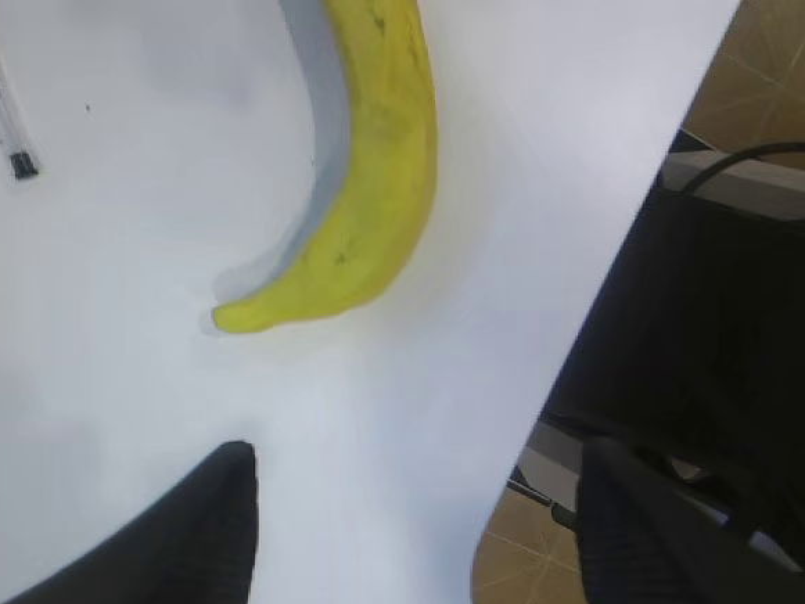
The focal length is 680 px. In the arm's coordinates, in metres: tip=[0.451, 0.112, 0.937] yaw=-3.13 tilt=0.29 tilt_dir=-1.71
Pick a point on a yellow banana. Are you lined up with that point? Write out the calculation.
Yellow banana: pixel (373, 180)
Going straight down, the gripper lands at: (395, 350)
Error right in the image ≈ -0.009 m
Error up in the image ≈ 0.067 m
Image right, in the arm's axes = (cos(yaw), sin(yaw)) = (cos(-3.13), sin(-3.13)) = (-1.000, -0.012)
Image up, in the arm's axes = (-sin(yaw), cos(yaw)) = (0.012, -1.000)
Move = error right · image right + error up · image up = -0.009 · (-1.000, -0.012) + 0.067 · (0.012, -1.000) = (0.010, -0.067) m
Target = tip + move = (0.451, 0.112) + (0.010, -0.067) = (0.461, 0.045) m
Distance to move = √(0.010² + (-0.067)²) = 0.068 m
Lined up (within 0.02 m)? 0.068 ≥ 0.02, so no
